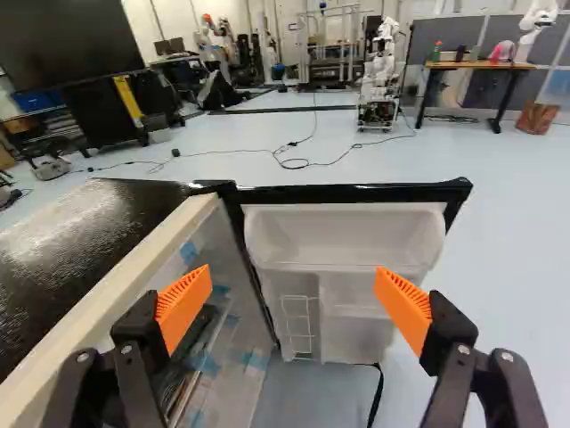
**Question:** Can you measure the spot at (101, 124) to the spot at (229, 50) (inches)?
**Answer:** Approximately 183.4 in

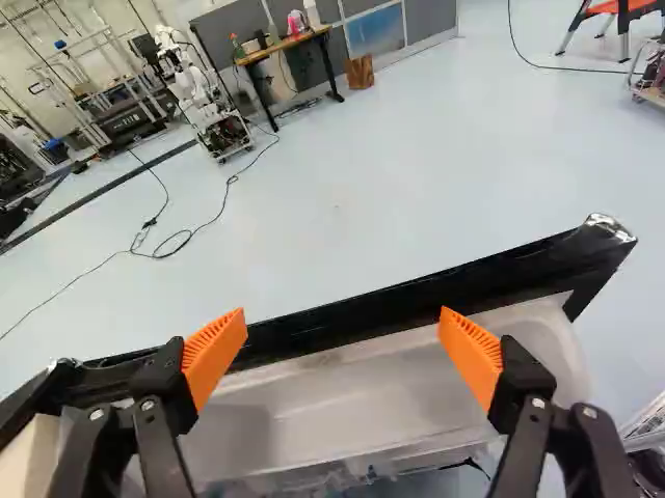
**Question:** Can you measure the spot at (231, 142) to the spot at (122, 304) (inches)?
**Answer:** Approximately 73.6 in

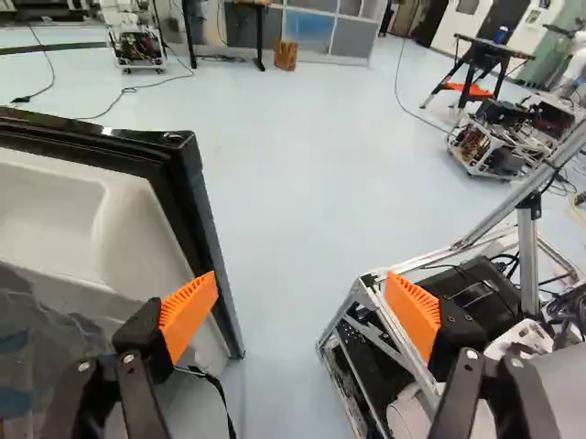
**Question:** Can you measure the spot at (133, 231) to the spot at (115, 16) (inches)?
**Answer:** Approximately 126.1 in

